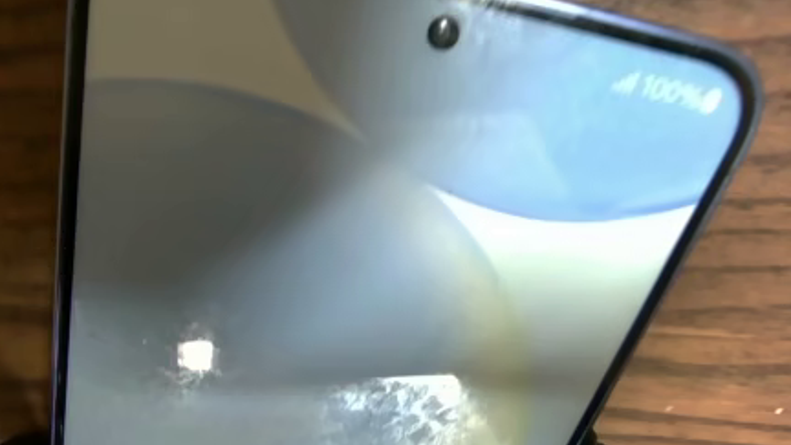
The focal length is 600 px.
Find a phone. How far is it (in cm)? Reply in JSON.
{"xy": [403, 154], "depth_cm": 6.9}
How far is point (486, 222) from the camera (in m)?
0.07
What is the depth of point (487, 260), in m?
0.07
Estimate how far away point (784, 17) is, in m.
0.07
